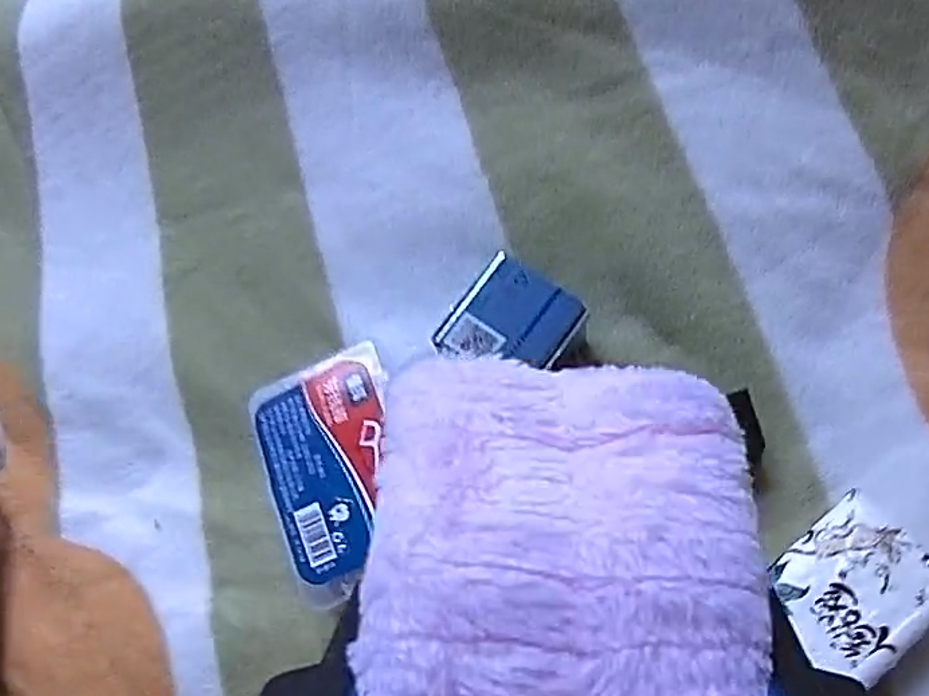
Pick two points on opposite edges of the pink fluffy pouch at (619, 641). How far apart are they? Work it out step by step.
Real size ~ 5.0 cm
Endpoints: (359, 633), (769, 646)
Apparent size = sqrt((769 - 359)**2 + (646 - 633)**2) = 410 px
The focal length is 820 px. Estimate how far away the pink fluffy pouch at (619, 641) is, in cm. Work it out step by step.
Depth = focal length * real size / apparent size = 820 * 5.0 / 410 = 10.0 cm
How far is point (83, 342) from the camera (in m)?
0.297
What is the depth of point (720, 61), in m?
0.279
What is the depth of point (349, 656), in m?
0.095
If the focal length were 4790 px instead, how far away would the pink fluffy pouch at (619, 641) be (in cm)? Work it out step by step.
Depth = focal length * real size / apparent size = 4790 * 5.0 / 410 = 58.4 cm
